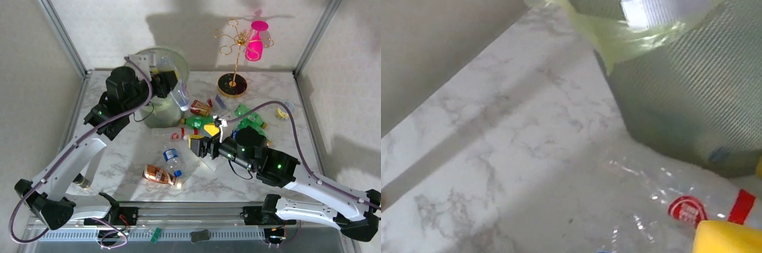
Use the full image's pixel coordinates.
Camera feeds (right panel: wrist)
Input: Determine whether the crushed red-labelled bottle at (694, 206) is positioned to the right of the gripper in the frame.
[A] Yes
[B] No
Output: A
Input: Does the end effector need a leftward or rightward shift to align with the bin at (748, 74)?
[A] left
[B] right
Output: B
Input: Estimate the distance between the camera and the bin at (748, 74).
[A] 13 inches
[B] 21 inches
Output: A
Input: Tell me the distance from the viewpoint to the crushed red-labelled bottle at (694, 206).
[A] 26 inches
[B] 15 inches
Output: B
